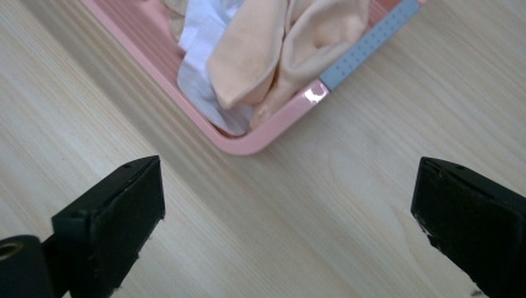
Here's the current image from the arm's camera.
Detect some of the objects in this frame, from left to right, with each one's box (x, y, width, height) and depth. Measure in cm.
- pink plastic basket: [82, 0, 342, 155], 23.7 cm
- white cloth: [177, 0, 76, 135], 21.6 cm
- beige cloth: [207, 0, 161, 128], 19.2 cm

